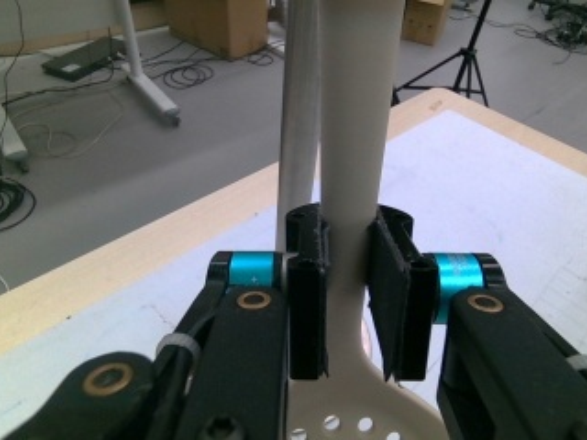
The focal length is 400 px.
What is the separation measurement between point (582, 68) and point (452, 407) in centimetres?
329.0

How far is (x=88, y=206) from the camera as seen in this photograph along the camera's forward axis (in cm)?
134.7

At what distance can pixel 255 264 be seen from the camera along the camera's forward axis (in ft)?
0.277

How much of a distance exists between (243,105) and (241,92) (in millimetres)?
123

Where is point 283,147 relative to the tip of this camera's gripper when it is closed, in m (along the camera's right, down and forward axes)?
(-0.018, -0.042, 0.080)

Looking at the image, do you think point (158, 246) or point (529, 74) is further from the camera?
point (529, 74)

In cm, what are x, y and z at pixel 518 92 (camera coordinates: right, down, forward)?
(128.0, -72.7, 221.2)

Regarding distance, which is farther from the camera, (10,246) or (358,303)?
(10,246)

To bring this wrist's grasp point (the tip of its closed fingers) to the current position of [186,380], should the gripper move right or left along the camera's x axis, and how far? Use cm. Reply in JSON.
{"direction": "left", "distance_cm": 2.9}

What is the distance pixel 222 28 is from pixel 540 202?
6.680 feet

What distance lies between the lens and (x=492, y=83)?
2278 mm

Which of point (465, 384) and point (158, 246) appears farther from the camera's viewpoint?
point (158, 246)

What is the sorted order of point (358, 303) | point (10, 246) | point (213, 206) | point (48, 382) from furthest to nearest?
point (10, 246), point (213, 206), point (48, 382), point (358, 303)

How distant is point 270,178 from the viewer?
0.494 meters

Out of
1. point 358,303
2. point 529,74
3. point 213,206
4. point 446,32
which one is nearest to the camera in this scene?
point 358,303

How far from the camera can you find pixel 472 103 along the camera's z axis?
2.246 feet

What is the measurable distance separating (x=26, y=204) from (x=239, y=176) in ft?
2.316

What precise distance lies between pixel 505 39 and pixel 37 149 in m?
3.024

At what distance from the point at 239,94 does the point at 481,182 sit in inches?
64.31

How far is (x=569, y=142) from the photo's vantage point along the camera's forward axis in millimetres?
1868

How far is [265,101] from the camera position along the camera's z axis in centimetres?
191.5

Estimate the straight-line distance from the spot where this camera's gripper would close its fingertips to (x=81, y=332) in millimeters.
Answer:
293

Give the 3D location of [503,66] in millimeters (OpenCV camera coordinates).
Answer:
(1333, -973, 2467)

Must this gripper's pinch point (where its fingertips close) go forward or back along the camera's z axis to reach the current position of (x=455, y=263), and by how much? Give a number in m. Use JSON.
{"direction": "back", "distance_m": 0.033}

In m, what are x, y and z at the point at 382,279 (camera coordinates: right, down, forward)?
(0.020, 0.013, 0.089)

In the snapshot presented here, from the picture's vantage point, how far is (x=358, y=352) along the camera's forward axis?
0.392ft

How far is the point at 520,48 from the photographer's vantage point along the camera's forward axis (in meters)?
2.721
